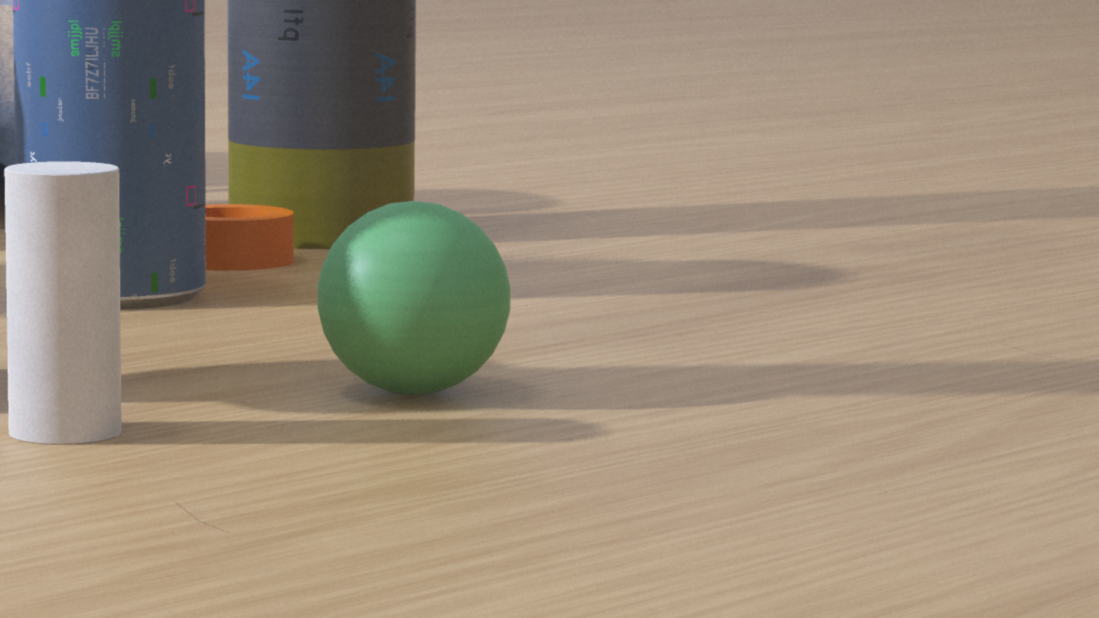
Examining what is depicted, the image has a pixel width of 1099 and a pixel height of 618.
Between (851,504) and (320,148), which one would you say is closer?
(851,504)

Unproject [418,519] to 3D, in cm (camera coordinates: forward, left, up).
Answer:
(69.8, 3.1, -5.1)

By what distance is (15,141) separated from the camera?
3.314 ft

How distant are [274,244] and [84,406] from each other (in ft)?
1.078

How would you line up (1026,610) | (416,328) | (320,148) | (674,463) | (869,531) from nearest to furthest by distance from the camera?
(1026,610), (869,531), (674,463), (416,328), (320,148)

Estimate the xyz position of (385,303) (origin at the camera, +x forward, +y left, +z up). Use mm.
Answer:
(826, 47, 2)

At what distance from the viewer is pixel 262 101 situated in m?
1.153

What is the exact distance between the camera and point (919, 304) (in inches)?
40.91

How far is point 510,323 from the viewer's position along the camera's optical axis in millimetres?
985

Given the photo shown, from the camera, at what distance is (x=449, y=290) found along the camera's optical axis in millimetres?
828

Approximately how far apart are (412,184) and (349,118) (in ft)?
0.158

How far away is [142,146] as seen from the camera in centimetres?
99.1

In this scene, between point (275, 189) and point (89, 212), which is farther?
point (275, 189)

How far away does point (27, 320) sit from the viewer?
2.541 feet

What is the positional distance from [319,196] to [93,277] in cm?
38.1

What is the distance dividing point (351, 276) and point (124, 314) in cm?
18.3

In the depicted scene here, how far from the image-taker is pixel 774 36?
2.485 metres
